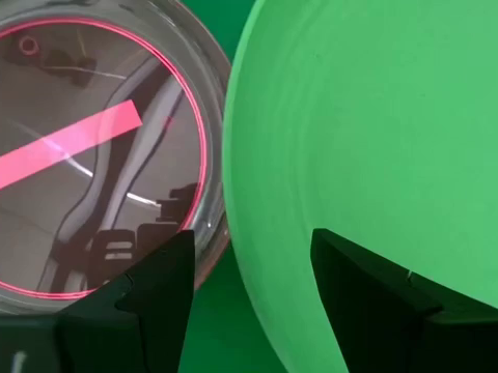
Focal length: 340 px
Does the TCP fall short of the small magenta plate at (53, 155) after 2 centimeters along its heading? Write 1 for yes and 0 for no. Answer: 1
Does the TCP fall short of the green plate at (384, 136) after 2 centimeters along its heading? Write 1 for yes and 0 for no. Answer: 1
Is the gripper lined up with the small magenta plate at (53, 155) to within 3.8 centimeters? Write 1 for yes and 0 for no. Answer: 0
Find the gripper-frame vertical offset from the pointing axis to the green plate at (384, 136). Answer: Up: 2.8 centimeters.
can u tell if the green plate at (384, 136) is left or right of gripper Answer: Right.
